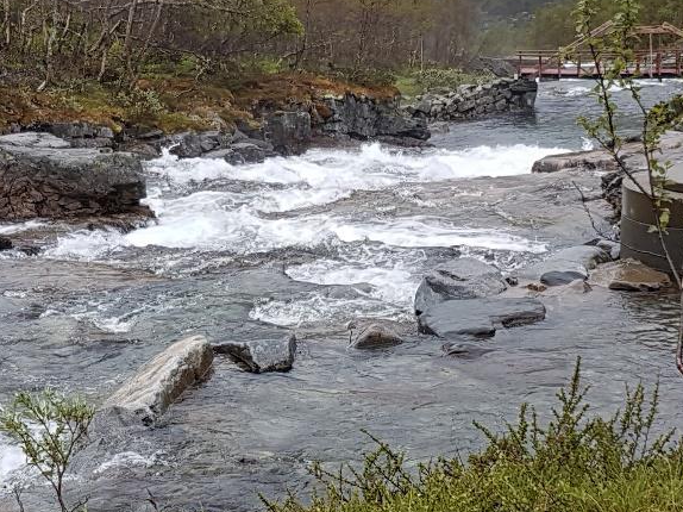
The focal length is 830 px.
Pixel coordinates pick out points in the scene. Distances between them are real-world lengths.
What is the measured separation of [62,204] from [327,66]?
2068 cm

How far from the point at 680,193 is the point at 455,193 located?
308 inches

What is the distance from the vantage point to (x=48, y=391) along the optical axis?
4481 mm

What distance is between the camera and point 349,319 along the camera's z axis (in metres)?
10.2

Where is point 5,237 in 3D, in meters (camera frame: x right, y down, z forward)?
(-5.47, -0.30, 13.50)

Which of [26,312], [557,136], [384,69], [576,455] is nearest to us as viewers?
[576,455]

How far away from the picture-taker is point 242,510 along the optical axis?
5.89 m

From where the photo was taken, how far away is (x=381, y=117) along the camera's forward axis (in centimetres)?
3067

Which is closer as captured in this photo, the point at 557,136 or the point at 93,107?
the point at 93,107

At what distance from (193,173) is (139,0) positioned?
8.26 metres

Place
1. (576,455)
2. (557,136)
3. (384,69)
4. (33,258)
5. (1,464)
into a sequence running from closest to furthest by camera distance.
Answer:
(576,455) → (1,464) → (33,258) → (557,136) → (384,69)

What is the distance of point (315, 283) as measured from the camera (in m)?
11.7

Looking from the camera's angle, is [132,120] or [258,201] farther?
[132,120]

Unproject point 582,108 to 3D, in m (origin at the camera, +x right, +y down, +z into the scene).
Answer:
(11.33, -6.91, 38.97)

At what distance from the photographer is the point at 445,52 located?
2390 inches

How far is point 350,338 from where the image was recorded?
9461 mm

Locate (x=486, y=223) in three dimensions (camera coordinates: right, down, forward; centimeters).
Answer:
(270, -61, 1548)

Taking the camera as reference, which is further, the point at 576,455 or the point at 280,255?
the point at 280,255

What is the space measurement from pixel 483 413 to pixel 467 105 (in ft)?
111

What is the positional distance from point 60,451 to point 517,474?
2.25 metres

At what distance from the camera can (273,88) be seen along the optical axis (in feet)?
95.0

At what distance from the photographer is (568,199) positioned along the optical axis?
1688cm

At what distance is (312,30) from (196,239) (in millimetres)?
23667
